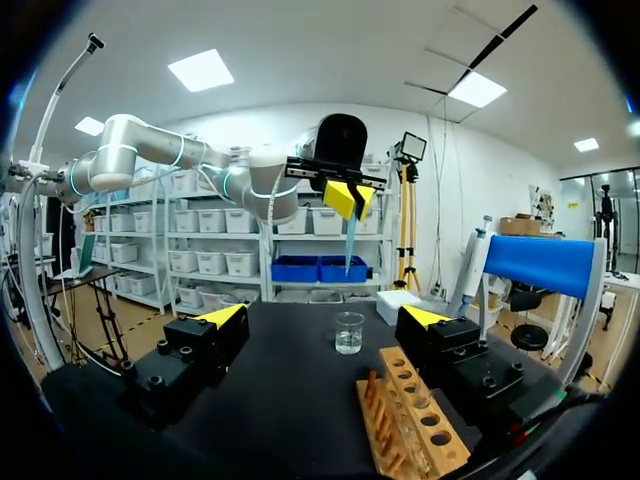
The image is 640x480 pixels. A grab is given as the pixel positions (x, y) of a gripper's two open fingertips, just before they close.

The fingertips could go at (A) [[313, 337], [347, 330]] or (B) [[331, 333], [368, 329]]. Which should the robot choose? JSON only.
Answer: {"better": "B", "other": "finger_hits_object"}

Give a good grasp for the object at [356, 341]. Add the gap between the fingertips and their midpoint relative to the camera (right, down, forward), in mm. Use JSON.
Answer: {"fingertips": [[330, 328], [368, 328]], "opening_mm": 83, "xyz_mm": [56, 212, 435]}

